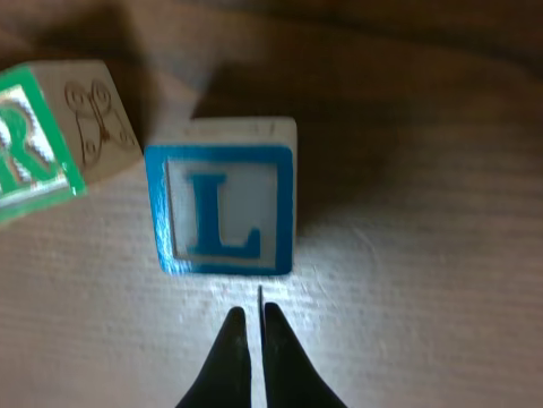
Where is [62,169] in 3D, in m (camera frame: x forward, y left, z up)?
(0.074, 0.044, 0.007)

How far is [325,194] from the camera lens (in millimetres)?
103

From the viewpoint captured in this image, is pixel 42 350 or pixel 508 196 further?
pixel 42 350

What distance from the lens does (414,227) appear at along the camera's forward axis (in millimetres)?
104

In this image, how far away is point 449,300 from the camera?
11.2 cm

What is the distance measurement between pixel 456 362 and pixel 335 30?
10.5 cm

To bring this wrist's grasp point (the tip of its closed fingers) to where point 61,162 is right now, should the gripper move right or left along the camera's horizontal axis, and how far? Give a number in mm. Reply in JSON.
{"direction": "left", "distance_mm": 37}

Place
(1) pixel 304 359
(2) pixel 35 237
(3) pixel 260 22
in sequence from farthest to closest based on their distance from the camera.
(2) pixel 35 237, (3) pixel 260 22, (1) pixel 304 359

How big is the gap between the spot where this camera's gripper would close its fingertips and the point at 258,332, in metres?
0.029

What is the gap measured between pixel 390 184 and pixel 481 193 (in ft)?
0.075

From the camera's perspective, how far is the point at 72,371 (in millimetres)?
138

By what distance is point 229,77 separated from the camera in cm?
9.4

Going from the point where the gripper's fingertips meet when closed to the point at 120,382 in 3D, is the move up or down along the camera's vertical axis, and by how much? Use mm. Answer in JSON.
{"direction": "down", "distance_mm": 35}

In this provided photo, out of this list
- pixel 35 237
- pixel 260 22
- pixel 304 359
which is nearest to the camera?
pixel 304 359

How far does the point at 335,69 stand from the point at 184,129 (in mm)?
40

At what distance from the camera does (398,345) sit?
4.69 inches

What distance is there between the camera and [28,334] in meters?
0.133

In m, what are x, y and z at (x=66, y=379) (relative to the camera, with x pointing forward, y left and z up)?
(0.140, 0.082, -0.070)

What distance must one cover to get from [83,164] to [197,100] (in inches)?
1.37

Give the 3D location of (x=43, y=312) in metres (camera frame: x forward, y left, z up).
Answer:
(0.129, 0.084, -0.040)

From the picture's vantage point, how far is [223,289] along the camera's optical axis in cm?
11.8

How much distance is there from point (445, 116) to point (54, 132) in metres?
0.090

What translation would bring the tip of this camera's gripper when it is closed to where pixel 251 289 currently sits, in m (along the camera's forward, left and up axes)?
(0.022, -0.001, 0.007)

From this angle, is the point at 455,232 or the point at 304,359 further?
the point at 455,232

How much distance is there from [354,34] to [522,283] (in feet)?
0.271

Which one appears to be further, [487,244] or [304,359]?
[487,244]

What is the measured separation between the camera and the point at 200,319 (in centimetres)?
12.3
